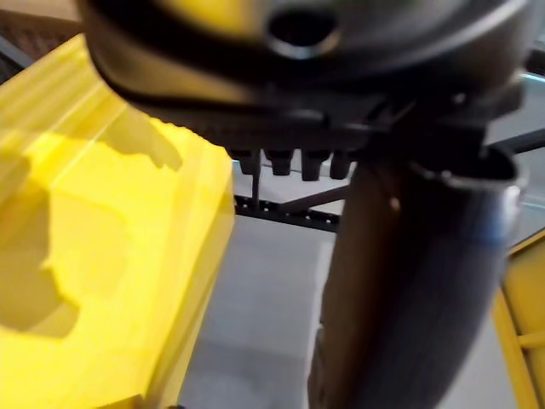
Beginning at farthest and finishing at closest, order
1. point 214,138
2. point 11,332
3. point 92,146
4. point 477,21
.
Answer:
point 92,146 > point 11,332 > point 214,138 > point 477,21

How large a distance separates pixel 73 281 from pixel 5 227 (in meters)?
0.05

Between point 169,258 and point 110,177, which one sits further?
point 169,258

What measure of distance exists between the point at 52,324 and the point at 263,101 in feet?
0.51

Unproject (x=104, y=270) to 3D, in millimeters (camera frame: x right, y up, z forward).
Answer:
(-115, -32, 162)

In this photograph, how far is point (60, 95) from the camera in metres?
0.12

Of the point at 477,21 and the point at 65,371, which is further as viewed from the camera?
the point at 65,371

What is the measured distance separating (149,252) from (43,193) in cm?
12.4

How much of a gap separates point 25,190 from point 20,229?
0.01 metres

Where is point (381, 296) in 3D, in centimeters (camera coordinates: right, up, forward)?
(1.9, -1.5, 5.0)

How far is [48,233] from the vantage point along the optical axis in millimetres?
112

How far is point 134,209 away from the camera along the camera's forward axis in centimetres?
18.4

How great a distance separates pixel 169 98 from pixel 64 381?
0.18 meters

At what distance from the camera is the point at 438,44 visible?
0.04 metres

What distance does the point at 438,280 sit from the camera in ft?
0.15

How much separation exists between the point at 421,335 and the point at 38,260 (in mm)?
146

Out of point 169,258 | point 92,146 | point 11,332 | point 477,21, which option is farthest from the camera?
point 169,258

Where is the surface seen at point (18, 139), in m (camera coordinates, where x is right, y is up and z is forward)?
(-0.109, 0.033, 0.101)

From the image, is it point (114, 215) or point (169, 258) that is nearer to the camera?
point (114, 215)

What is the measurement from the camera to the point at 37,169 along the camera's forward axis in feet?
0.34

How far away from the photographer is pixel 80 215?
0.13 m

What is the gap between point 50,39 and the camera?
49.4cm

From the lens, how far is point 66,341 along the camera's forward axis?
13.8cm
